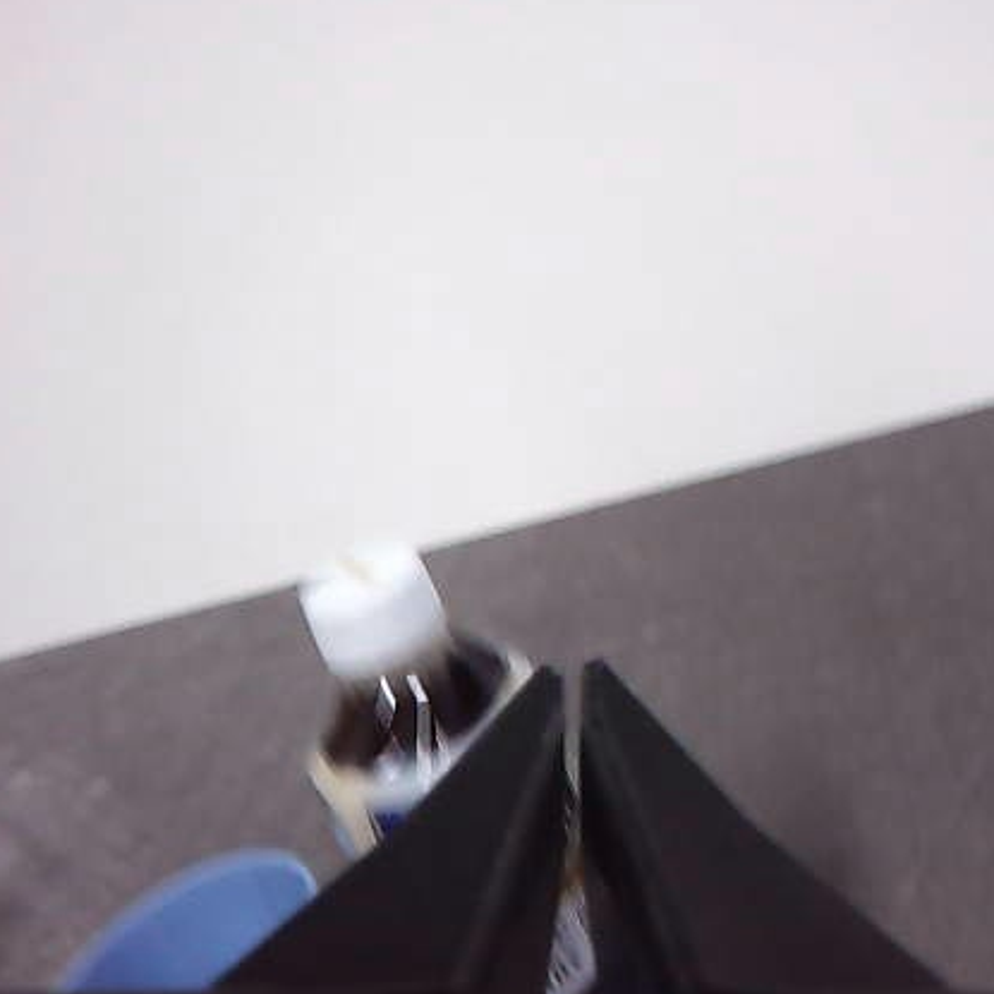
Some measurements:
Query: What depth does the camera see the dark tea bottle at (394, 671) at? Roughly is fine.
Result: 25 centimetres
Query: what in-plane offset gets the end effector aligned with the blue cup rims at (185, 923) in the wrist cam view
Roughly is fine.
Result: left 12 centimetres; down 19 centimetres
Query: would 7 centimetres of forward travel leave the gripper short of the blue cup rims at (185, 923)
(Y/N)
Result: Y
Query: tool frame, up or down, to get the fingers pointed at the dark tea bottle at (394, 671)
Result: down
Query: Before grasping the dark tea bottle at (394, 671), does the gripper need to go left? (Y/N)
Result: Y
